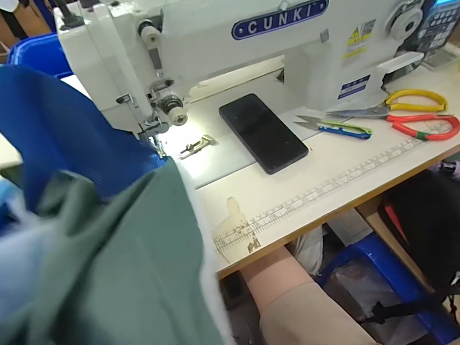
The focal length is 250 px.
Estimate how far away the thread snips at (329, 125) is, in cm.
41.6
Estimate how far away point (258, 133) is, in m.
0.407
